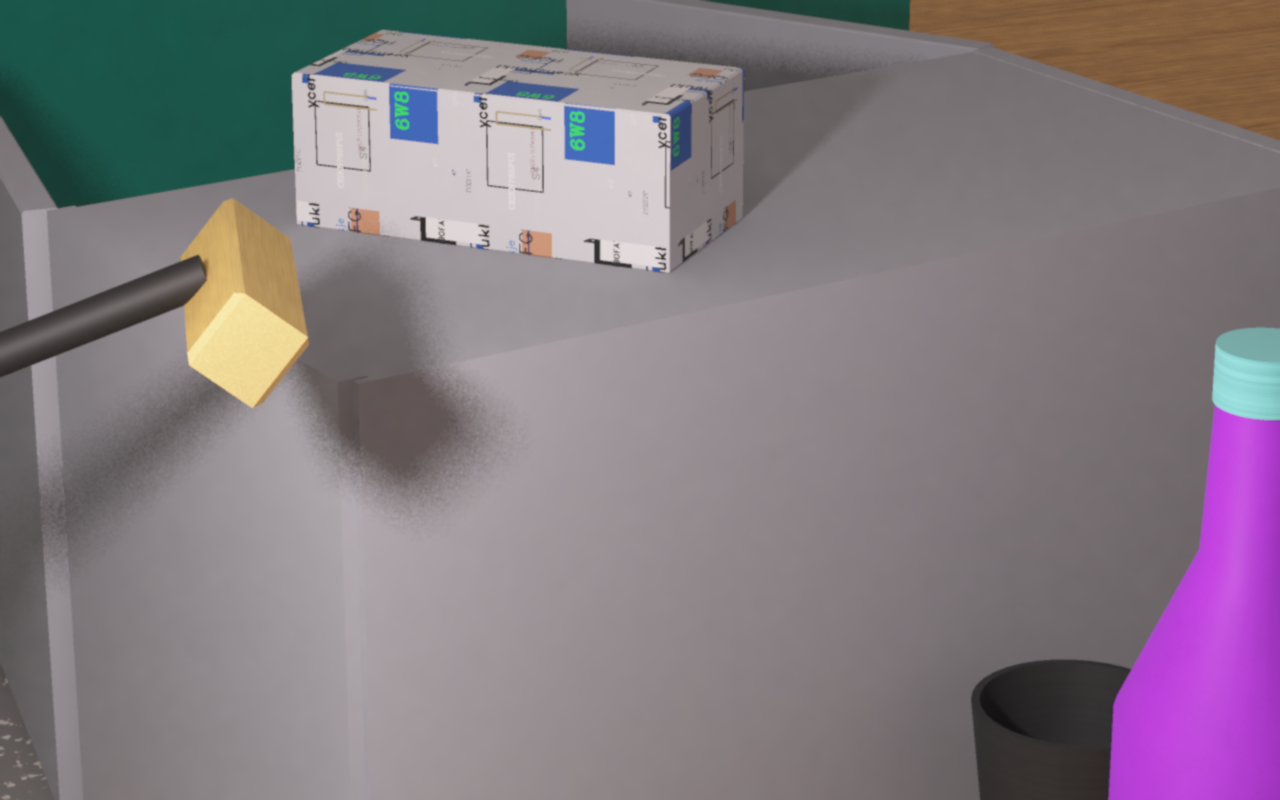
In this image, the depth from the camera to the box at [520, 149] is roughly 1.2m.
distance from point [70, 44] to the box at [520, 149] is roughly 0.7m
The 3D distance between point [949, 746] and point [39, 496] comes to 0.4m.
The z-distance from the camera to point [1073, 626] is 1.3m.
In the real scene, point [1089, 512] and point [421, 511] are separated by 0.3m, point to point.
